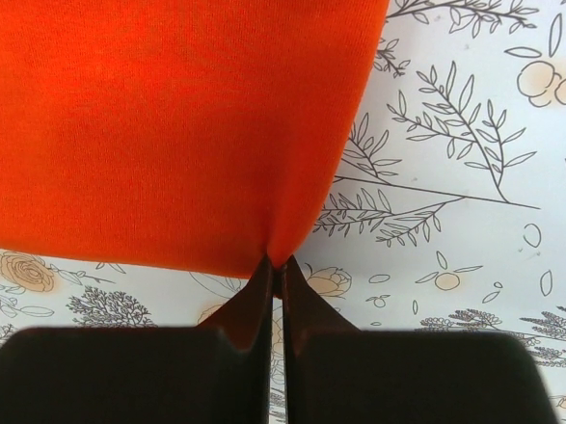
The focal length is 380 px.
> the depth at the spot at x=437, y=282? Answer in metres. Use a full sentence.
The z-distance from the camera to the spot at x=437, y=282 is 0.146 metres.
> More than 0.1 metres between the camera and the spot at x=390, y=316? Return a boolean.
True
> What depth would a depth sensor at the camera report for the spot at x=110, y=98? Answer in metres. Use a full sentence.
Measured from the camera, the spot at x=110, y=98 is 0.117 metres away.
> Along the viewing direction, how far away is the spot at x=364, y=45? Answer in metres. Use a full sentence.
From the lens, the spot at x=364, y=45 is about 0.099 metres away.
